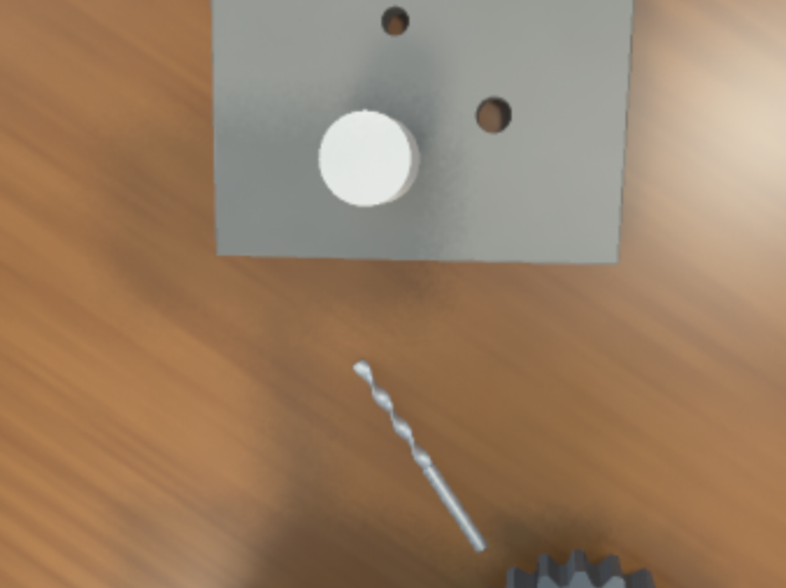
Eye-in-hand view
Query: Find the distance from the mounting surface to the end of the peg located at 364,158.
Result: About 0.6 inches.
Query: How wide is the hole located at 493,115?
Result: About 0.3 inches.
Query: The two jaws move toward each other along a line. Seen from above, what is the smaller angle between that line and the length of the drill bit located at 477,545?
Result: About 55 degrees.
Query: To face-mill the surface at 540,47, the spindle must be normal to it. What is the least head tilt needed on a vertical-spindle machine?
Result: About 0 degrees.
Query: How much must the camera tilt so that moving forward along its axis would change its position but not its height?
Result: About 80 degrees.
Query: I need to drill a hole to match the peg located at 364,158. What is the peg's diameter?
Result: About 0.7 inches.
